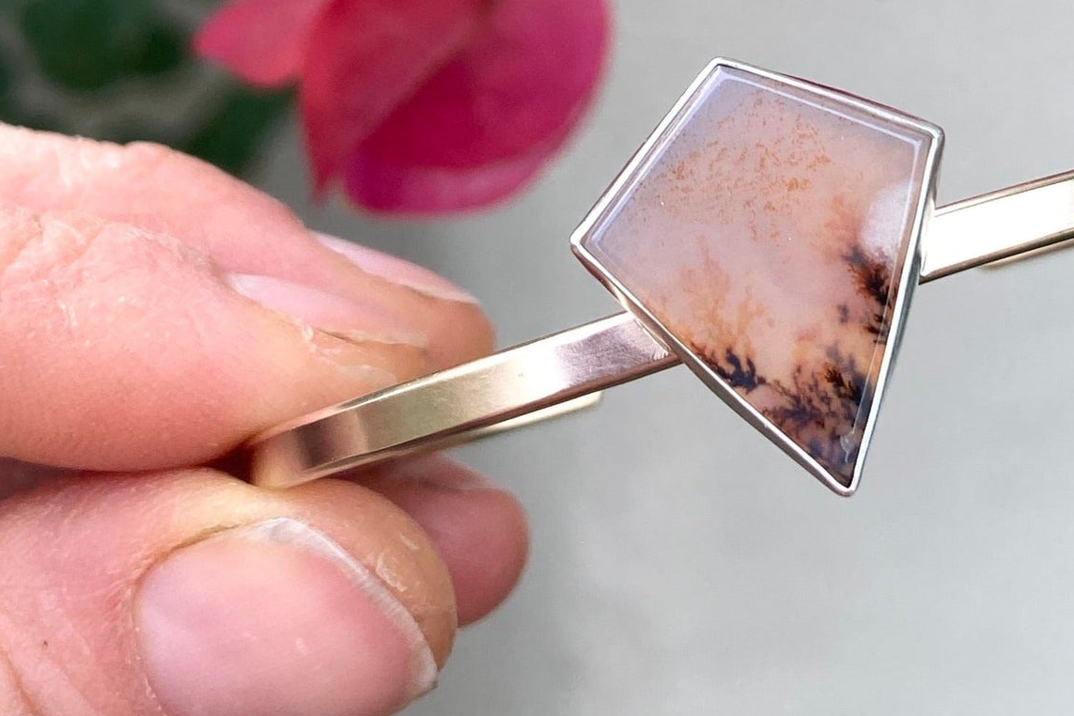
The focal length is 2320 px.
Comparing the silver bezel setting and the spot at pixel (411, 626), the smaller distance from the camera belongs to the silver bezel setting.
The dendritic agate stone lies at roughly 14.5 centimeters from the camera.
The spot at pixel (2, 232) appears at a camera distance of 16.2 centimeters.
